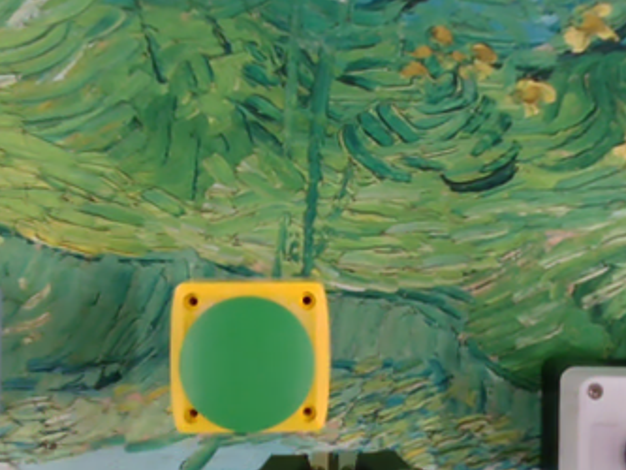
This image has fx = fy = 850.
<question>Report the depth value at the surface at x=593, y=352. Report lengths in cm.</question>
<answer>around 46 cm</answer>
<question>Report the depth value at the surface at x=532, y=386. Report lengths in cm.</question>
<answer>around 46 cm</answer>
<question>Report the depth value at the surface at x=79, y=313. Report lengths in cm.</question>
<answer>around 46 cm</answer>
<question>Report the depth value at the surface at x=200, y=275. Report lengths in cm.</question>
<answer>around 46 cm</answer>
